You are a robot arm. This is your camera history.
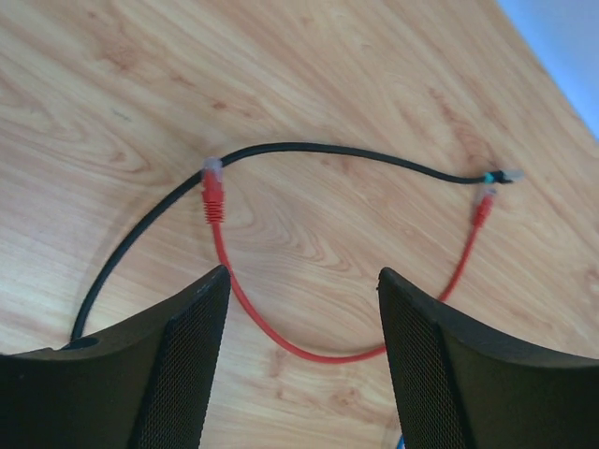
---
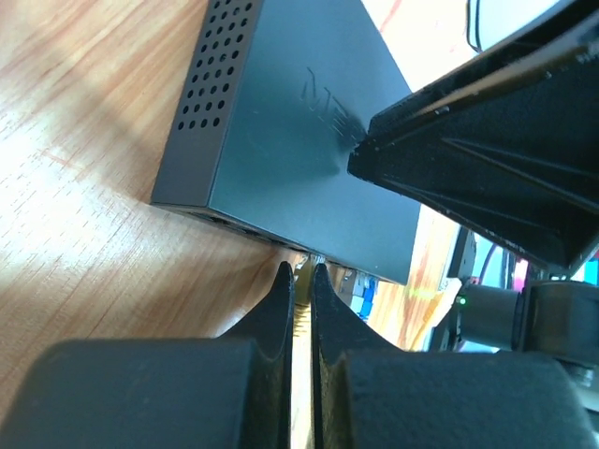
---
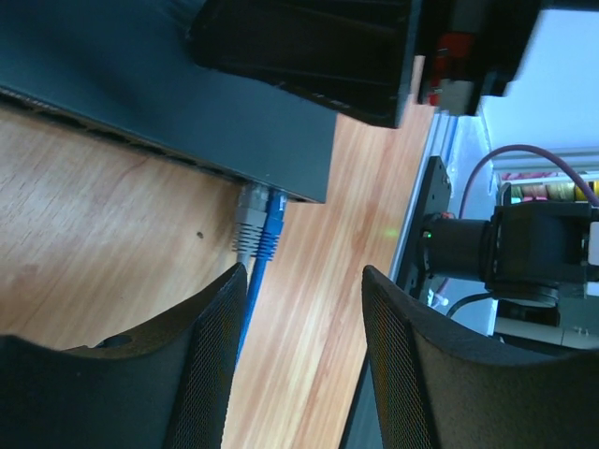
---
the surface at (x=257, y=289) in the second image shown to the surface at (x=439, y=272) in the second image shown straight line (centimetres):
27.5
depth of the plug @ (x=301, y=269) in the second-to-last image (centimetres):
13.9
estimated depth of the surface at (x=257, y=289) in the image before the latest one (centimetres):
14.5
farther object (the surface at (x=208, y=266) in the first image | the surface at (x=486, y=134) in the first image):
surface at (x=486, y=134) in the first image
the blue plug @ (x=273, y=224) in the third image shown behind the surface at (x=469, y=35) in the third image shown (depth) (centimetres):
10.7
